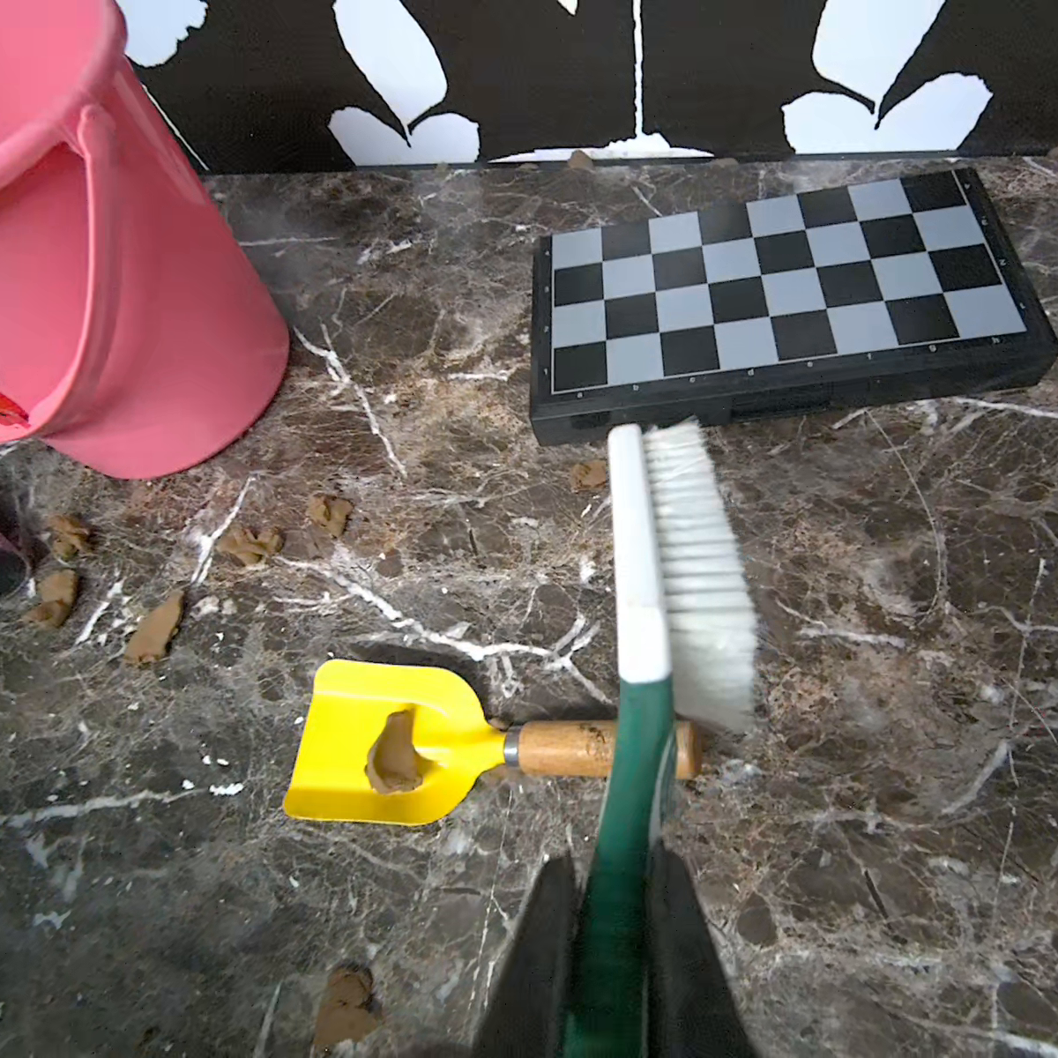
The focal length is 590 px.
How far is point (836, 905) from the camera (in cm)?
24.4
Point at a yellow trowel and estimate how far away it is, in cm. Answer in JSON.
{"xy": [398, 736], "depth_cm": 28.4}
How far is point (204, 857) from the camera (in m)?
0.287
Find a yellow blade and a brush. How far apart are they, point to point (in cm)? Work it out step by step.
Yellow blade: at (362, 692), depth: about 29.4 cm
Brush: at (686, 607), depth: about 11.9 cm
Difference in the image plane: about 14.8 cm
Depth difference = 29.4 - 11.9 = 17.5 cm
Distance = sqrt(difference in the image plane^2 + depth difference^2) = sqrt(14.8^2 + 17.5^2) = 22.9 cm
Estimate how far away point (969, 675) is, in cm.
27.5
